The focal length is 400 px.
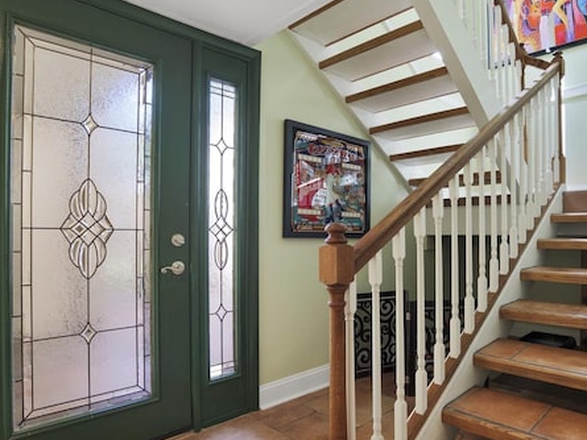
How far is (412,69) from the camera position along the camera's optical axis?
3401 millimetres

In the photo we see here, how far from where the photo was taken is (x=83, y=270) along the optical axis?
6.41 feet

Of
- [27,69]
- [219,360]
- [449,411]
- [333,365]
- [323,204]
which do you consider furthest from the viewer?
[323,204]

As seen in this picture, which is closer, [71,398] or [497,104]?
[71,398]

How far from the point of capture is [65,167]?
1.92m

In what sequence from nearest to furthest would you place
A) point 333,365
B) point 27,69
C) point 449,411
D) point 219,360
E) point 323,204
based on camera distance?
point 333,365, point 449,411, point 27,69, point 219,360, point 323,204

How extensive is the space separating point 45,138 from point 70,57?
0.39 m

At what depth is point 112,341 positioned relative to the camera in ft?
6.62

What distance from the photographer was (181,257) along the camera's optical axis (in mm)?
2201

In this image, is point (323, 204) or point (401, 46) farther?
point (323, 204)

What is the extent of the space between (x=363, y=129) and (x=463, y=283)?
1.55 metres

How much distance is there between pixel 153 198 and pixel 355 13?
1.53 meters

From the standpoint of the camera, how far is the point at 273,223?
8.45ft

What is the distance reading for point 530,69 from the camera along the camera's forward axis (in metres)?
3.23

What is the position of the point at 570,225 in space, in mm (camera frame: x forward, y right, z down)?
(2254, 1671, 35)

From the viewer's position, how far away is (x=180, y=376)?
2167mm

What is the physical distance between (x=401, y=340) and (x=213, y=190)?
1.40 m

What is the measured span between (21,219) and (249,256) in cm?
107

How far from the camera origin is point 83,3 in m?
1.98

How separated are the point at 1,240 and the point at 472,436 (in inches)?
85.6

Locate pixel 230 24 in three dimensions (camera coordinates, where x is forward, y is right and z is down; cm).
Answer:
(225, -32, -104)

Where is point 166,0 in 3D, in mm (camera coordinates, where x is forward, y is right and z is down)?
(2053, -587, -1040)

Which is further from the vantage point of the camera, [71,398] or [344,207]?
[344,207]
